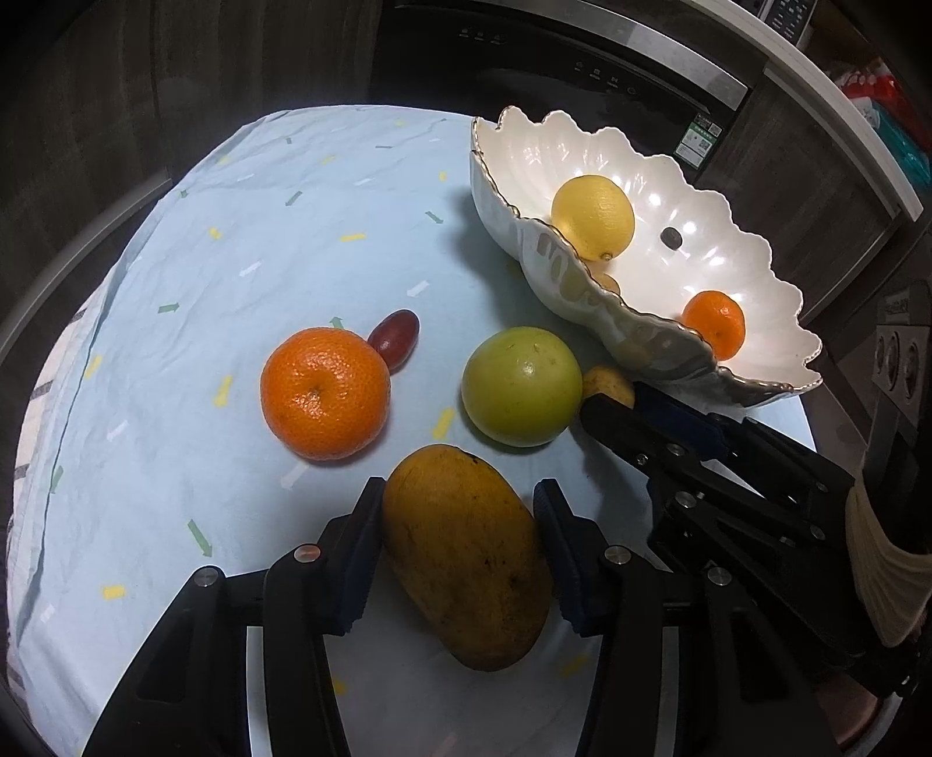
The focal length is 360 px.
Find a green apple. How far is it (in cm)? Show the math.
Location: (522, 379)
Opposite edges: (479, 430), (565, 344)
Size in the image = sqrt((565 - 479)^2 + (430 - 344)^2) = 122 px
Actual size: about 4.5 cm
Depth = focal length * actual size / size in the image = 360 * 4.5 / 122 = 13.3 cm
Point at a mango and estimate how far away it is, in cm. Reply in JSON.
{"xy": [464, 550], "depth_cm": 8.9}
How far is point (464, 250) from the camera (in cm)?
20.3
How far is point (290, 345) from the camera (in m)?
0.108
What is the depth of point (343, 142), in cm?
24.4
